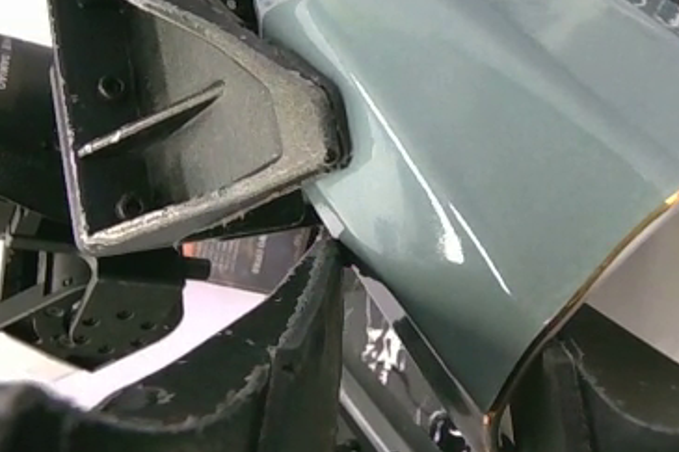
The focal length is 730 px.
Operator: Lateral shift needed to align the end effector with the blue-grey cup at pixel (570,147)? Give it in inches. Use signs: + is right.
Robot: 0.8
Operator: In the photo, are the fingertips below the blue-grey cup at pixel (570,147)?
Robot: yes
